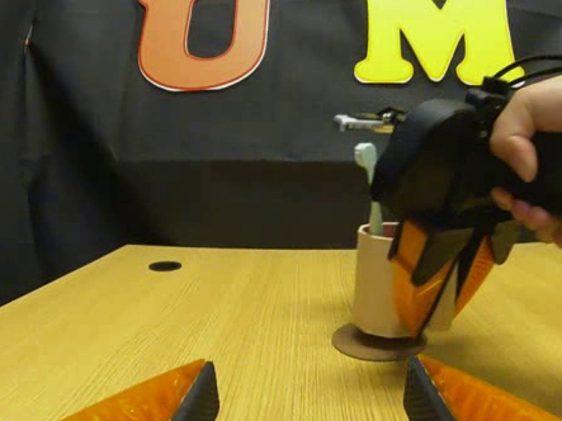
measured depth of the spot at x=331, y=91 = 69.3 cm
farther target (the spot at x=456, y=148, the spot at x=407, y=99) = the spot at x=407, y=99
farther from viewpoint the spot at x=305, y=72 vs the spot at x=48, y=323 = the spot at x=305, y=72
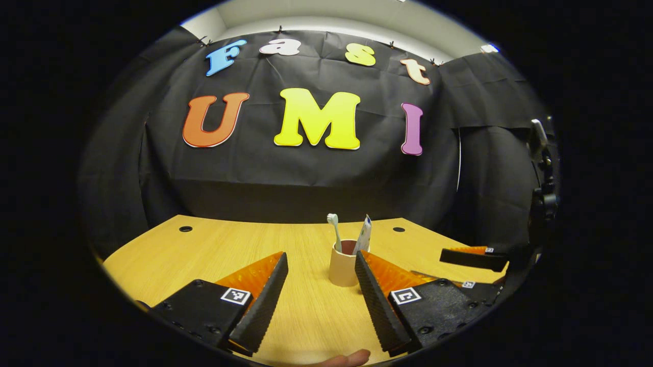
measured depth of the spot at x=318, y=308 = 19.9 cm
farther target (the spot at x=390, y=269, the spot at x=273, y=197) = the spot at x=273, y=197
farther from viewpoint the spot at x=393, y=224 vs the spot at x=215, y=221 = the spot at x=393, y=224
